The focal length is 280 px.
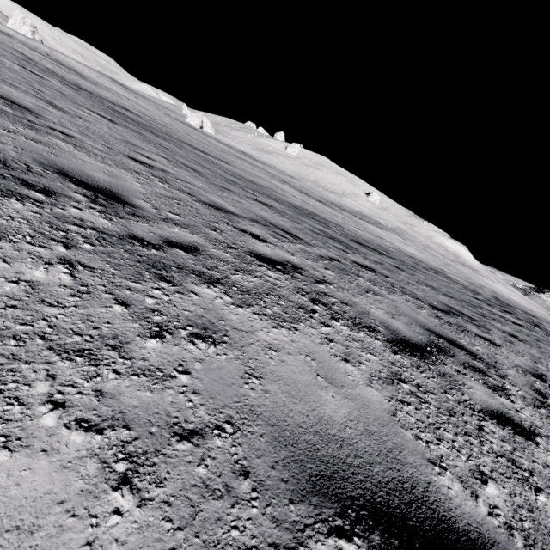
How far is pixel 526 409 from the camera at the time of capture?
3461 mm

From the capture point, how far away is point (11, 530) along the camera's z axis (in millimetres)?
750

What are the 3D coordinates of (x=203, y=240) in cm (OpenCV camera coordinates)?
(-91, -44, 347)

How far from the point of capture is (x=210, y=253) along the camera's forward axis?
3199 mm

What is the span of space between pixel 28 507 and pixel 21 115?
626 centimetres

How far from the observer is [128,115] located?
15711mm

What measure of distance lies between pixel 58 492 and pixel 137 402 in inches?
15.3

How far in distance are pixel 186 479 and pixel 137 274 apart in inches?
59.3

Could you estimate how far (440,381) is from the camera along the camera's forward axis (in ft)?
9.89

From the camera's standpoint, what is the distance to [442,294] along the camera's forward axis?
386 inches

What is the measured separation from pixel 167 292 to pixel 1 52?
1899cm

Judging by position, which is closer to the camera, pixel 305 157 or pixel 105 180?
pixel 105 180

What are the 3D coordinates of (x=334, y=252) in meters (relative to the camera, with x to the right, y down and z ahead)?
(1.57, -0.60, 7.24)

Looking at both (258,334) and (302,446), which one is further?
(258,334)

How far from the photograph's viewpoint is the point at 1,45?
53.4 feet

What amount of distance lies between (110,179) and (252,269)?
2.49 metres

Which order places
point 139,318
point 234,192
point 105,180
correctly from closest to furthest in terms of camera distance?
point 139,318 < point 105,180 < point 234,192

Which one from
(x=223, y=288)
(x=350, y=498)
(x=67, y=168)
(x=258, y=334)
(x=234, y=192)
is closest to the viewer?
(x=350, y=498)

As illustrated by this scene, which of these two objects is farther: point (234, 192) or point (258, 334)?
point (234, 192)

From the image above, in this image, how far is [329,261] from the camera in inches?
231

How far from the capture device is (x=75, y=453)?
964 mm

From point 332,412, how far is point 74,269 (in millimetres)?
1930

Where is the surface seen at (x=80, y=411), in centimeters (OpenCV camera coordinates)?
(-77, 54, 109)
